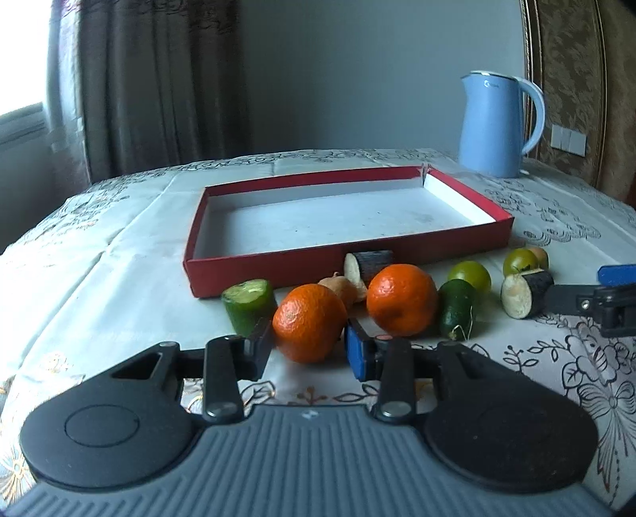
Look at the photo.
Taking the point at <326, 192> as the reference, the point at <71, 207> is farther away by 73 millimetres.
Between the point at <392, 358> and the point at <405, 145>, the more distant from the lens is the point at <405, 145>.
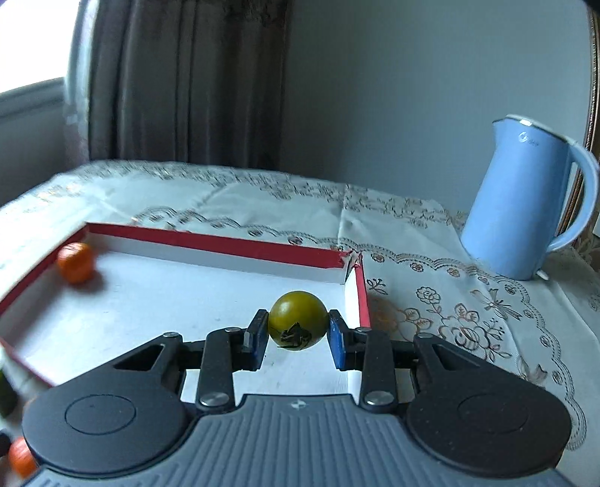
Taking the point at <340, 385> as the reference, the point at <177, 112> is farther away by 610 millimetres.
Between the point at <203, 253> and the point at <287, 199>, the more distant from the lens is the point at <287, 199>.
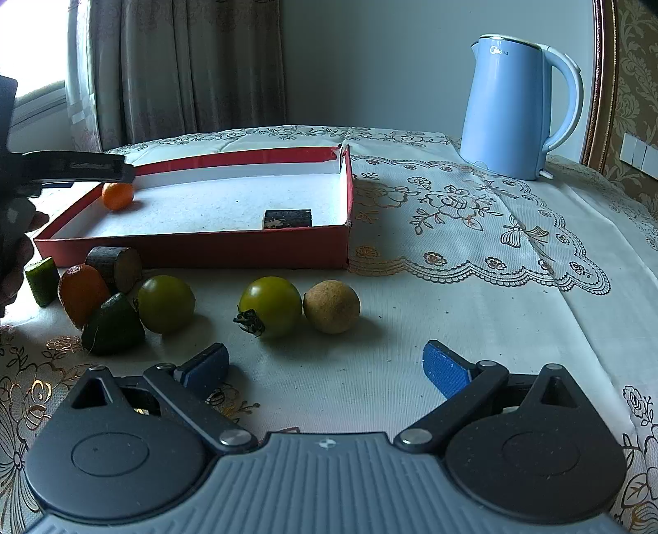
Taking the point at <306, 328> as the reference, the point at <507, 205> is farther away by 135 millimetres.
Between the point at <540, 79> and the point at <131, 48>, the more distant from the lens is the point at <131, 48>.
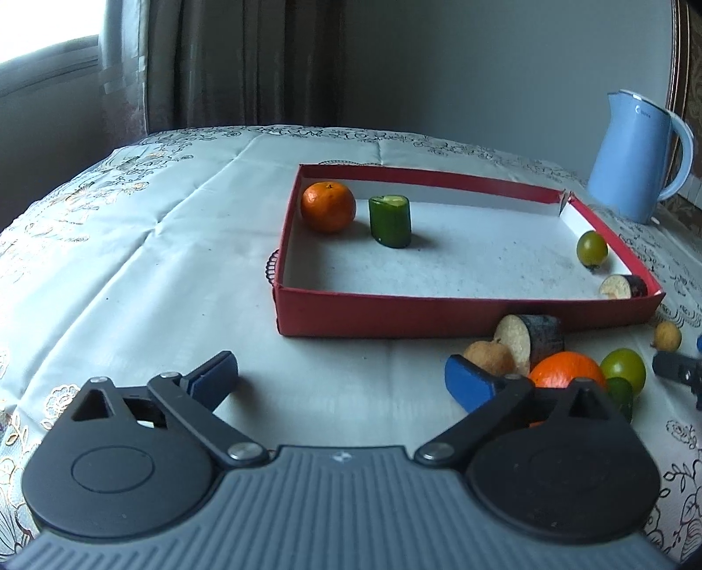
Taking the point at <162, 293> as the reference, the point at <431, 112> is farther away by 891 millimetres.
Between the point at <339, 8> and the point at <521, 47>, the more distant from the lens is the point at <339, 8>.
